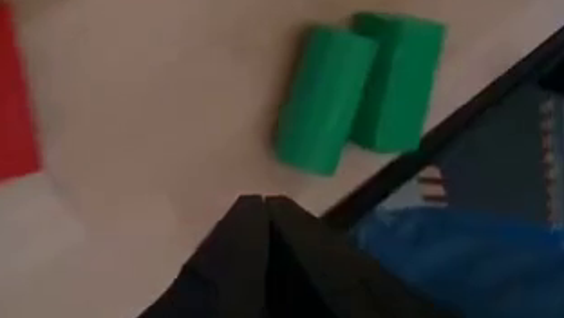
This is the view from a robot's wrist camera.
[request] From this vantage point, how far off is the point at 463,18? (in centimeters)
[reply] approx. 33.2cm
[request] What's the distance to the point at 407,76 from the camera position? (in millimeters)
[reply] approx. 273mm
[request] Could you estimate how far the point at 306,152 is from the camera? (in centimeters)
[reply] approx. 26.1cm
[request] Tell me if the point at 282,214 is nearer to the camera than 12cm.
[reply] yes
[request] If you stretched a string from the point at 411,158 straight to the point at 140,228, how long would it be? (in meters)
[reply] approx. 0.169m
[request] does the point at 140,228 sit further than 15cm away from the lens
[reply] yes
